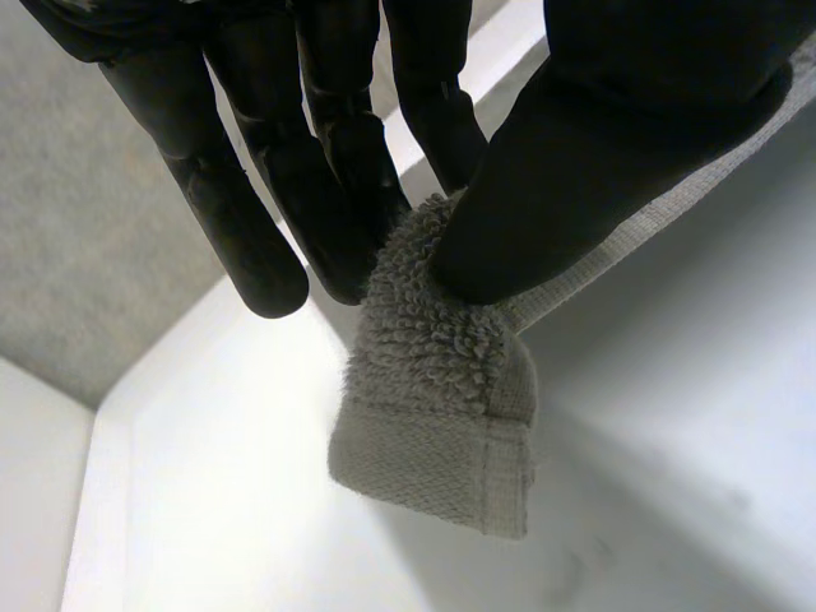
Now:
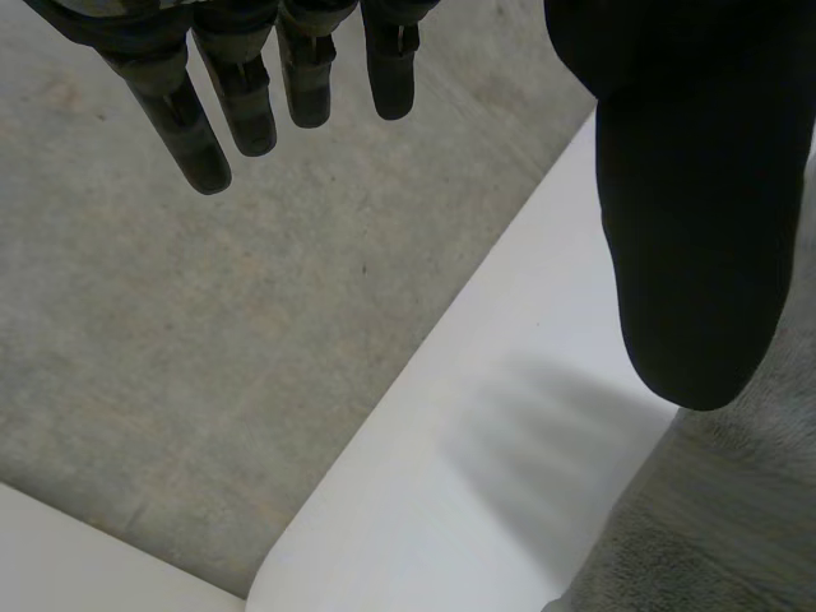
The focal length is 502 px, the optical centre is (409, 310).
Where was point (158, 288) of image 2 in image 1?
[37, 116]
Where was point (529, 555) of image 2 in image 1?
[321, 318]
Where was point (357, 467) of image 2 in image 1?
[212, 305]
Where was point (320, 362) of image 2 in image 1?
[190, 217]
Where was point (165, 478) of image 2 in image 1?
[27, 296]
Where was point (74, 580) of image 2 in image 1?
out of view
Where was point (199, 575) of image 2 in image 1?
[53, 388]
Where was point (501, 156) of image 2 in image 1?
[373, 71]
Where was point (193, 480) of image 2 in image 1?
[55, 301]
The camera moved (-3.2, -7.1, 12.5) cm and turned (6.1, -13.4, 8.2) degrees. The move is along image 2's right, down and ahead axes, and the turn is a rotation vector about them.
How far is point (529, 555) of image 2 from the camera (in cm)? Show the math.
In image 1: (321, 318)
Lens distortion: small
Corrected for the turn = (321, 318) rotated by (-6.1, 13.4, -8.2) degrees = (445, 375)
Disparity in y = 375 - 555 = -180 px
Pixels from centre = 375 - 310 = 65 px
Depth = (focal length × move down - pixels from centre × move ahead) / disparity = (502 × (-7.1) - 65 × 12.5) / (-180) = (-3564.2 - 812.5) / (-180) = -4376.7 / (-180) = 24.3 cm
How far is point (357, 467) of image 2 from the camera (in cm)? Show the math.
In image 1: (212, 305)
Lens distortion: small
Corrected for the turn = (212, 305) rotated by (-6.1, 13.4, -8.2) degrees = (342, 376)
Disparity in y = 376 - 467 = -91 px
Pixels from centre = 376 - 310 = 66 px
Depth = (focal length × move down - pixels from centre × move ahead) / disparity = (502 × (-7.1) - 66 × 12.5) / (-91) = (-3564.2 - 825) / (-91) = -4389.2 / (-91) = 48.2 cm
